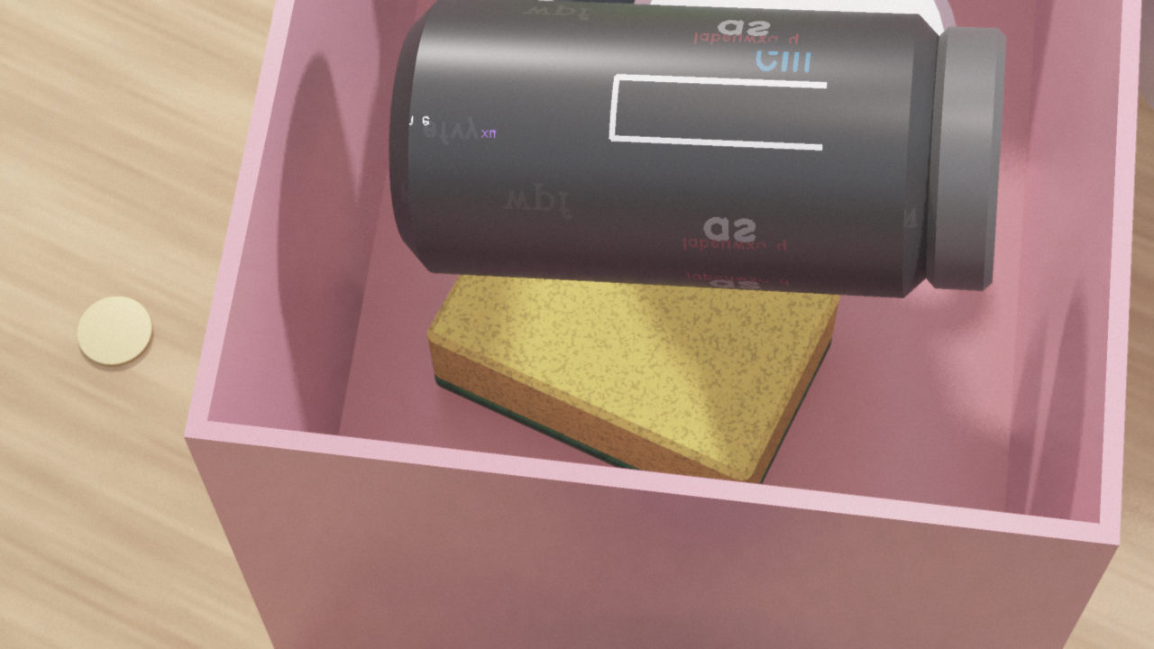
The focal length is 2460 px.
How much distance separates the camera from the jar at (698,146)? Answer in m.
0.544 meters
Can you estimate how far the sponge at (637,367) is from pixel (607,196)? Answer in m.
0.131 meters
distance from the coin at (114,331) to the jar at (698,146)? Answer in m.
0.247 meters
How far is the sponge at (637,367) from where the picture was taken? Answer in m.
0.675 meters
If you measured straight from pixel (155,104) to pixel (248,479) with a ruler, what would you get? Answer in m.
0.242 meters
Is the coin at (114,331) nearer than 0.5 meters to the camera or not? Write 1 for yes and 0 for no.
0
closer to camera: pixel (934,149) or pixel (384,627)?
Pixel (934,149)
